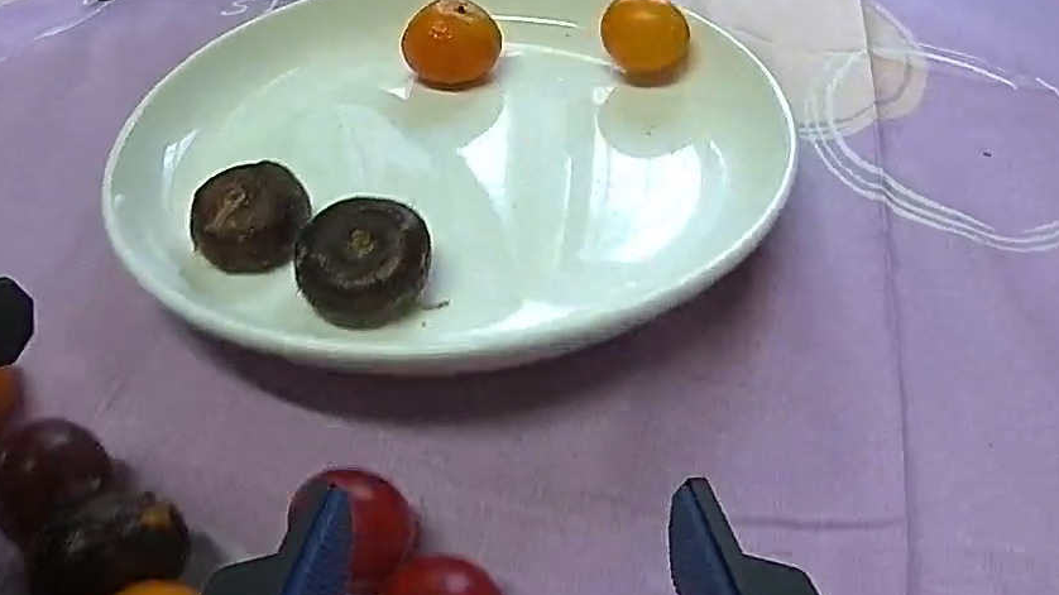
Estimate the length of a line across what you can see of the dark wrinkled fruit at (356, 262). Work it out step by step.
Actual span ≈ 4.0 cm
Endpoints: (295, 262), (429, 262)
Span in pixels = 429 - 295 = 134 px
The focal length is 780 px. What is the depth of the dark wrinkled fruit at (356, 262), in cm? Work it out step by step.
Depth = focal length * actual span / span in pixels = 780 * 4.0 / 134 = 23.3 cm
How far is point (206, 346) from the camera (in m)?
0.24
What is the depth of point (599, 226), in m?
0.27
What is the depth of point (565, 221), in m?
0.27
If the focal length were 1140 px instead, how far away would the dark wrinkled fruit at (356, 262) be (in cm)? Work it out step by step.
Depth = focal length * actual span / span in pixels = 1140 * 4.0 / 134 = 34.0 cm
